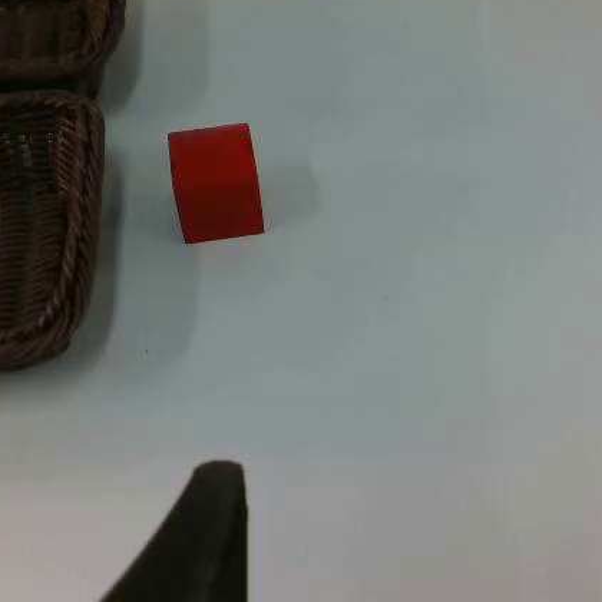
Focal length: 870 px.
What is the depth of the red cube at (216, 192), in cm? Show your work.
Actual size ≈ 6.5 cm
Endpoints: (208, 129), (223, 237)
Size in the image = √((223 − 208)² + (237 − 129)²) = 109 px
Distance = focal length × actual size / size in the image = 870 × 6.5 / 109 = 51.9 cm
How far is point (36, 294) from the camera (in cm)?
49.0
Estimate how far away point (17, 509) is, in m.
0.425
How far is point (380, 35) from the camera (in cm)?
65.2
